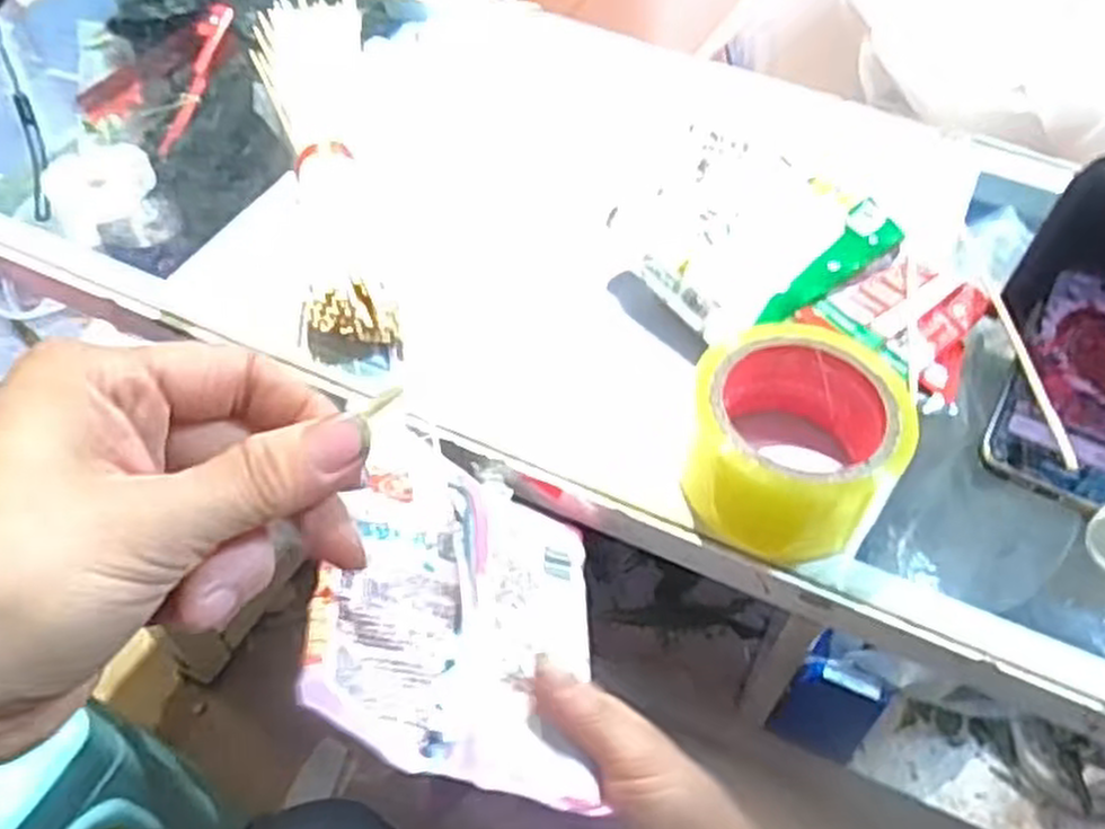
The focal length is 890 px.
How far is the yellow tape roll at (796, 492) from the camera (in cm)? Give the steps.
Opposite edges: (793, 322), (793, 566)
Physical size ≈ 11.5 cm
Size in the image = 566 − 322 = 244 px
Distance = focal length × physical size ÷ size in the image = 890 × 11.5 ÷ 244 = 41.9 cm
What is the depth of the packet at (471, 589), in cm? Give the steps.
Opposite edges: (397, 412), (397, 769)
Physical size ≈ 14.3 cm
Size in the image = 769 − 412 = 357 px
Distance = focal length × physical size ÷ size in the image = 890 × 14.3 ÷ 357 = 35.6 cm
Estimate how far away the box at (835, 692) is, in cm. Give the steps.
Opposite edges: (833, 633), (772, 733)
Physical size ≈ 6.6 cm
Size in the image = √((833 − 772)² + (733 − 633)²) = 117 px
Distance = focal length × physical size ÷ size in the image = 890 × 6.6 ÷ 117 = 50.2 cm
